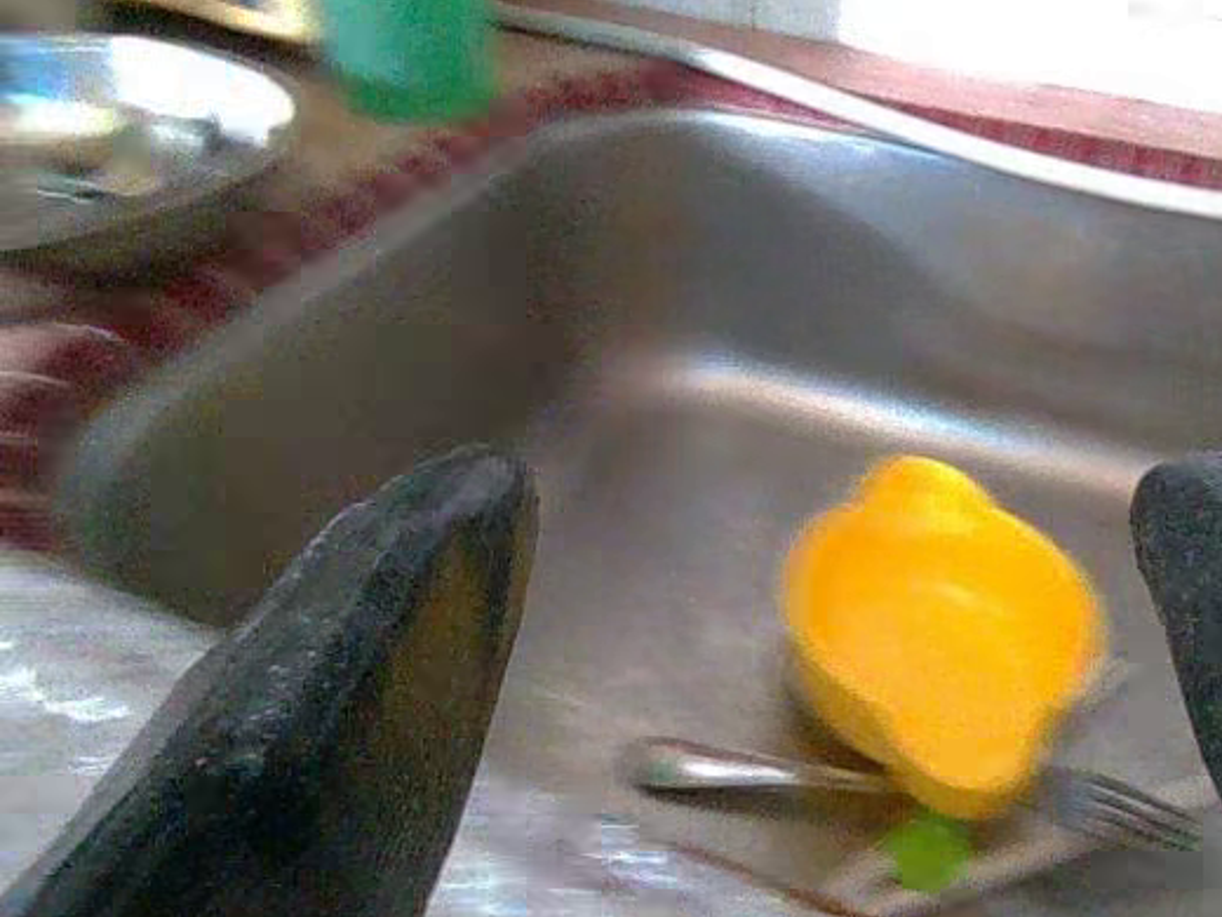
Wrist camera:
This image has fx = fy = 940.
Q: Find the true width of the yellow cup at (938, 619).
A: 10.6 cm
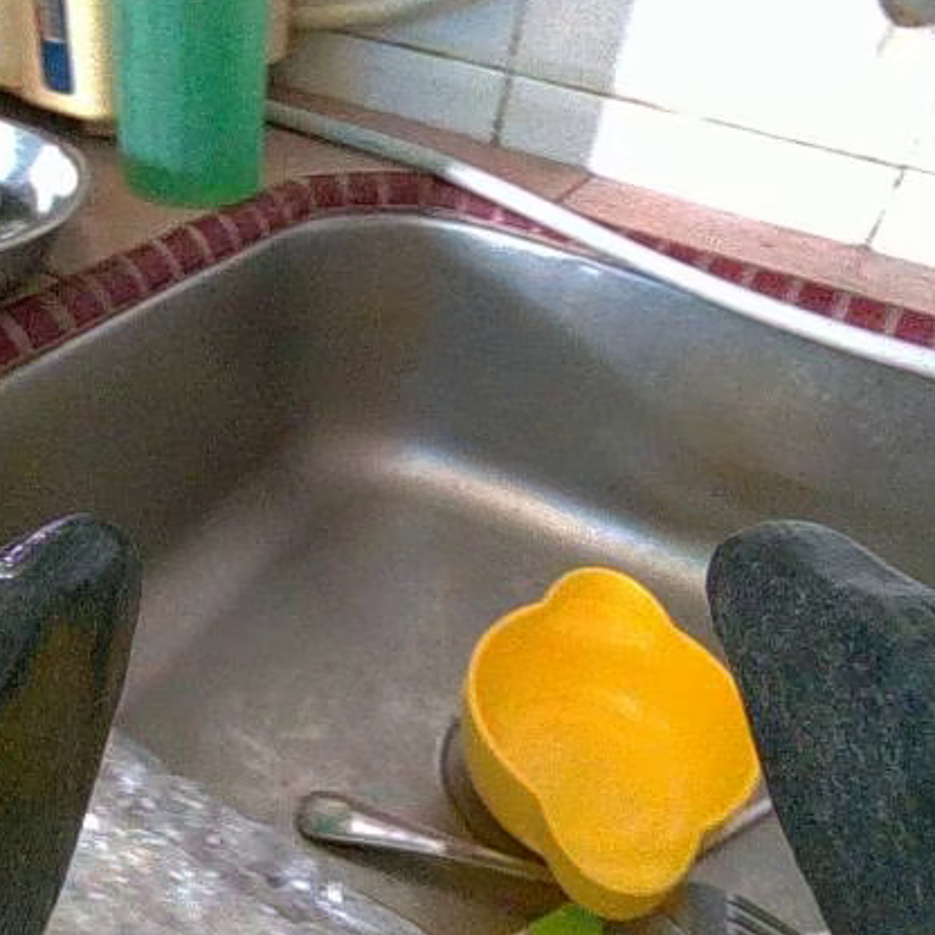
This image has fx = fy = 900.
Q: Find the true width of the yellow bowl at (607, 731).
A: 10.3 cm
